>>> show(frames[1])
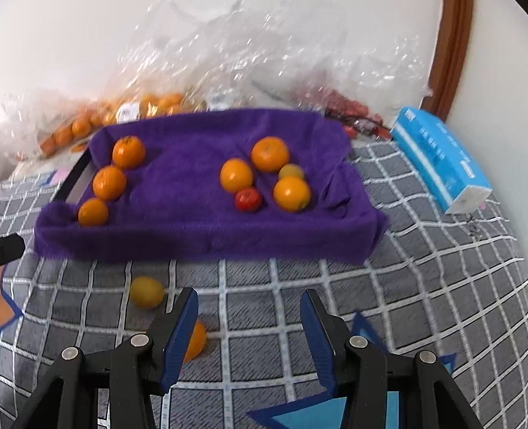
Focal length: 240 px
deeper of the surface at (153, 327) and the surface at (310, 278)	The surface at (310, 278).
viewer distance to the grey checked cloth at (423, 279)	18.2 centimetres.
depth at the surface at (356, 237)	18.8 centimetres.
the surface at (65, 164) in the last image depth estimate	29.8 centimetres.
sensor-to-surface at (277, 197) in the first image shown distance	22.6 centimetres.
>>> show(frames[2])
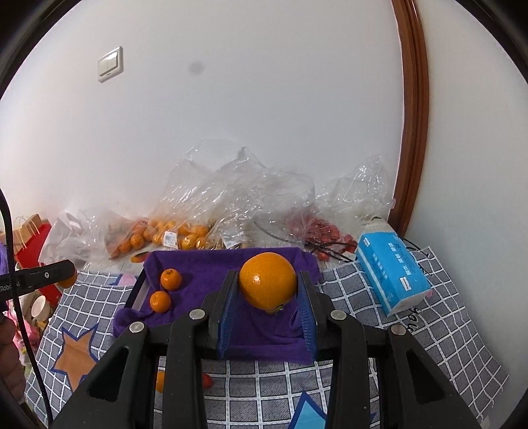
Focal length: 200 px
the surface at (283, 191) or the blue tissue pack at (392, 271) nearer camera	The blue tissue pack at (392, 271).
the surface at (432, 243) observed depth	42.1 centimetres.
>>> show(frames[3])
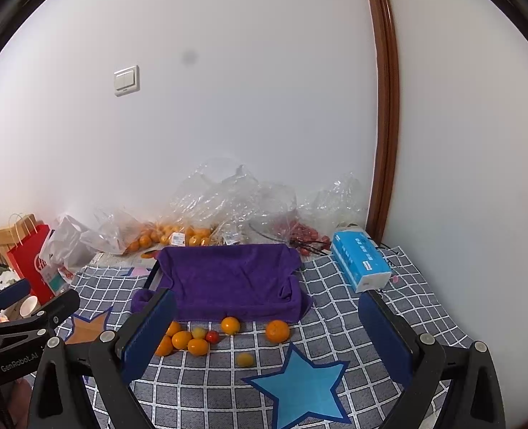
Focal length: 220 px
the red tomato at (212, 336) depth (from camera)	33.4 centimetres.
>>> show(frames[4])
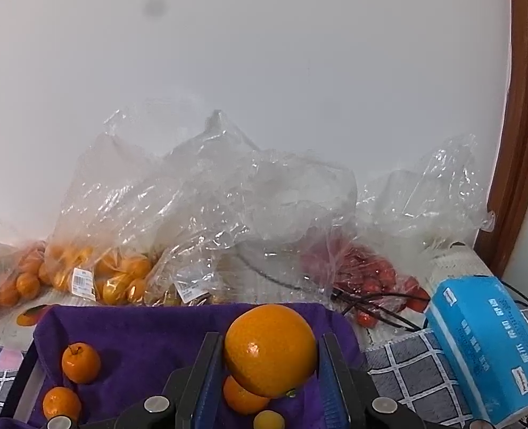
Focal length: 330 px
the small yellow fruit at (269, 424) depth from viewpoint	22.5 centimetres.
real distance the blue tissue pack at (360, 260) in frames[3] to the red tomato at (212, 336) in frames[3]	33.5 centimetres.
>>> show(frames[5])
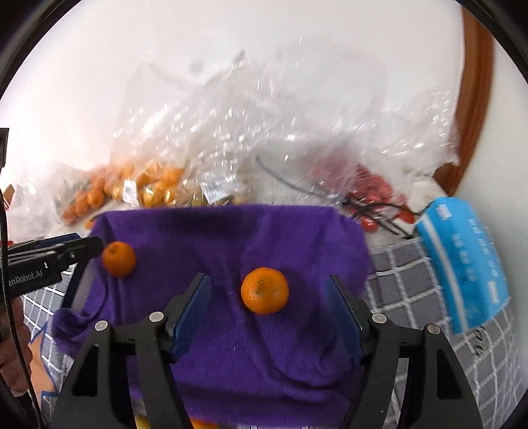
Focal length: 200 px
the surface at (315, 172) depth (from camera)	21.4 centimetres.
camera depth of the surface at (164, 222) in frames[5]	23.0 centimetres.
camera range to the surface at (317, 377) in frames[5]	12.9 centimetres.
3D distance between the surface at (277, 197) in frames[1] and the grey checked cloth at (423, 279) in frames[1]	15.7 centimetres.
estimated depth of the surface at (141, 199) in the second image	50.8 centimetres.
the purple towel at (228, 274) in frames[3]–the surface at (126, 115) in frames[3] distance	56.1 centimetres.
